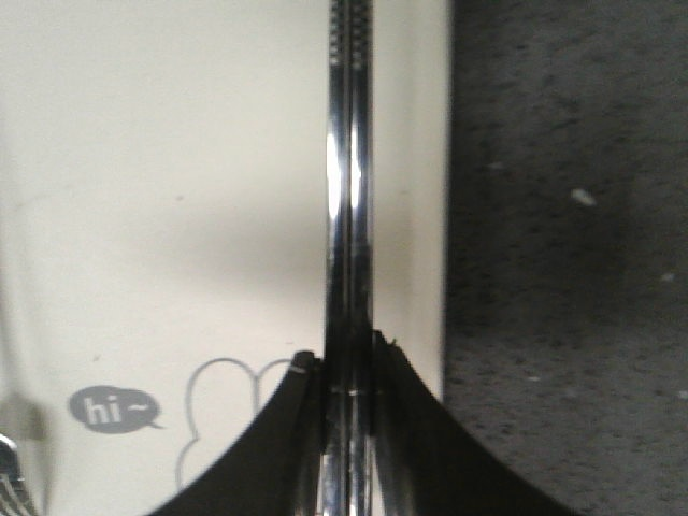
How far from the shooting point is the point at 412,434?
79mm

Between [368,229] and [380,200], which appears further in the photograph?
[380,200]

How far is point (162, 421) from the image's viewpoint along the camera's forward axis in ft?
0.626

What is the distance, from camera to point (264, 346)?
18.6cm

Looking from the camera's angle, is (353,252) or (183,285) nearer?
(353,252)

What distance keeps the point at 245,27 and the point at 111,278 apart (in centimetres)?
9.5

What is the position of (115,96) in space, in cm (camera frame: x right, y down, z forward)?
(-7.3, -4.8, 17.3)

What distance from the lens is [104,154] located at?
176mm

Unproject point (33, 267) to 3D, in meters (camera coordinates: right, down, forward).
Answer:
(-0.105, 0.007, 0.182)

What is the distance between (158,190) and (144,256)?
0.076 feet

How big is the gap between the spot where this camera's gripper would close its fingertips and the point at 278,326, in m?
0.072

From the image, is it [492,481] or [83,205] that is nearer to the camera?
[492,481]

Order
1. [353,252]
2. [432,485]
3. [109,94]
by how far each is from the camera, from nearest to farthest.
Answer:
1. [432,485]
2. [353,252]
3. [109,94]

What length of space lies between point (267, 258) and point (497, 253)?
79 millimetres

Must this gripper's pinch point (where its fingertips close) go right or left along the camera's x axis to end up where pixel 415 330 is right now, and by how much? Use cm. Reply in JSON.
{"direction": "right", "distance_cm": 2.3}

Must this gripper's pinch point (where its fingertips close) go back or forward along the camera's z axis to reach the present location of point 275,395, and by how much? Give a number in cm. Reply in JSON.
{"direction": "back", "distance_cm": 2.4}

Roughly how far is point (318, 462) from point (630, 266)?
5.40 inches

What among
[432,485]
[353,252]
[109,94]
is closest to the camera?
[432,485]

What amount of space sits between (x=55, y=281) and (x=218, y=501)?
0.481 ft

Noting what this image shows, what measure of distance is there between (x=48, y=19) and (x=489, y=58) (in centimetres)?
14.1

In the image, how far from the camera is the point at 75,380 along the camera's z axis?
18.9 cm

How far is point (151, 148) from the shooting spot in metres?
0.175

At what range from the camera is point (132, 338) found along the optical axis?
0.186 meters

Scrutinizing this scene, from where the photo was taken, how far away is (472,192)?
0.178 metres

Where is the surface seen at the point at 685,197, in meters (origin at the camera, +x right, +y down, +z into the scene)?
(0.114, -0.016, 0.177)

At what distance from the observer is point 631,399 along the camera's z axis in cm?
18.8

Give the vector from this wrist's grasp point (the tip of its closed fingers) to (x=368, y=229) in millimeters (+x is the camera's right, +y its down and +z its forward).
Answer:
(3, -35, -8)
